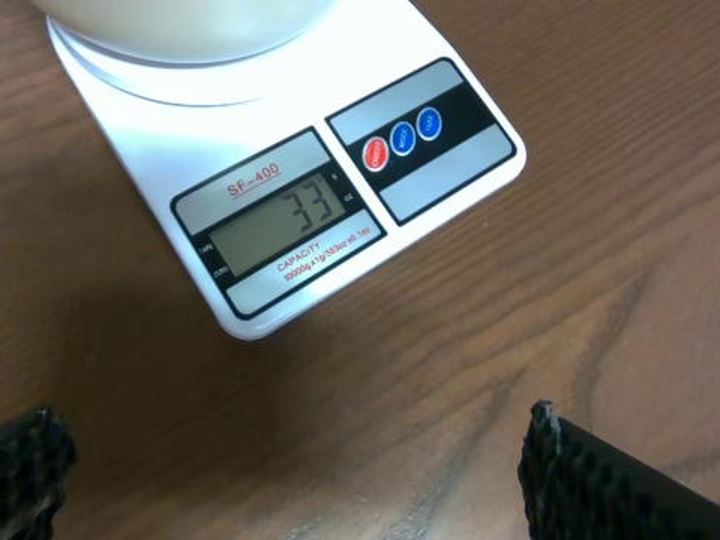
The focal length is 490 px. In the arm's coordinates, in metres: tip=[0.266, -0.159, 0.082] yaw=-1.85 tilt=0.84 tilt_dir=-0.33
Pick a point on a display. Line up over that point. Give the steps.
Display: pixel (284, 225)
Spot straight below the gripper: (285, 454)
Offset right in the picture ~ -0.003 m
Offset up in the picture ~ 0.082 m
Picture right, in the arm's axes = (cos(yaw), sin(yaw)) = (cos(-1.85), sin(-1.85)) = (-0.276, -0.961)
Picture up, in the arm's axes = (-sin(yaw), cos(yaw)) = (0.961, -0.276)
Move = offset right * picture right + offset up * picture up = -0.003 * (-0.276, -0.961) + 0.082 * (0.961, -0.276) = (0.080, -0.020) m
Target = tip + move = (0.266, -0.159) + (0.080, -0.020) = (0.346, -0.179) m
Length of the move = sqrt(0.080**2 + (-0.020)**2) = 0.082 m
Lined up to begin with (within 0.02 m)? 0.082 >= 0.02, so no
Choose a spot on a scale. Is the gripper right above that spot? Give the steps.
Scale: pixel (476, 150)
Spot straight below the gripper: (285, 454)
Offset right in the picture ~ 0.078 m
Offset up in the picture ~ 0.120 m
Picture right, in the arm's axes = (cos(yaw), sin(yaw)) = (cos(-1.85), sin(-1.85)) = (-0.276, -0.961)
Picture up, in the arm's axes = (-sin(yaw), cos(yaw)) = (0.961, -0.276)
Move = offset right * picture right + offset up * picture up = 0.078 * (-0.276, -0.961) + 0.120 * (0.961, -0.276) = (0.094, -0.108) m
Target = tip + move = (0.266, -0.159) + (0.094, -0.108) = (0.360, -0.267) m
Length of the move = sqrt(0.094**2 + (-0.108)**2) = 0.143 m
Lined up (within 0.02 m)? 0.143 >= 0.02, so no
